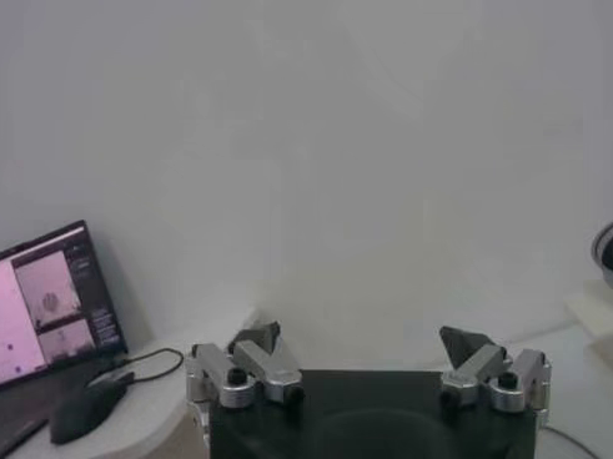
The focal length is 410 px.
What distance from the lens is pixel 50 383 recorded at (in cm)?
76.8

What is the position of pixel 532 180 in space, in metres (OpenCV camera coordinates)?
(0.348, -0.076, 0.602)

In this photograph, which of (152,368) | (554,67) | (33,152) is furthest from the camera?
(33,152)

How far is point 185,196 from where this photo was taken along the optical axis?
0.744 metres

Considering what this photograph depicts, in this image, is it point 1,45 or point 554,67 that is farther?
point 1,45

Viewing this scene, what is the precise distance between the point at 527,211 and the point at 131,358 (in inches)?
27.84

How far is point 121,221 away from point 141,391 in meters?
0.338

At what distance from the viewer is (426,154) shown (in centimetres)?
63.3

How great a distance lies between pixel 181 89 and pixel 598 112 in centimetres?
65.6

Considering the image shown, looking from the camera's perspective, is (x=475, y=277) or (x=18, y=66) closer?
(x=475, y=277)

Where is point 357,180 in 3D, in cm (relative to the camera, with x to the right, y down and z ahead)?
(8.4, -8.0, 66.7)

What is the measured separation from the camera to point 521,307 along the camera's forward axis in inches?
25.30

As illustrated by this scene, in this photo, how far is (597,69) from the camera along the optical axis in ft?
1.802

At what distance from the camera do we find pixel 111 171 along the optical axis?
2.521 feet

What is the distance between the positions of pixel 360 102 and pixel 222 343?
0.426m

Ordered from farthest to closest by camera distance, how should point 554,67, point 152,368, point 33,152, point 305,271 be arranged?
point 33,152
point 305,271
point 152,368
point 554,67

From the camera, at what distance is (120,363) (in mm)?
718

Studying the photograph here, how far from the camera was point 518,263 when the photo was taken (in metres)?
0.631

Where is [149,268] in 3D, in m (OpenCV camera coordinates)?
(-0.288, 0.072, 0.786)

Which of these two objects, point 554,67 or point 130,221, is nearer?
point 554,67

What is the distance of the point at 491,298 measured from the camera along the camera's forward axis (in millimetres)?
652

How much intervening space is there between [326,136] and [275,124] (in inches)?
3.45

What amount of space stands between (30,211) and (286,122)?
0.527 meters
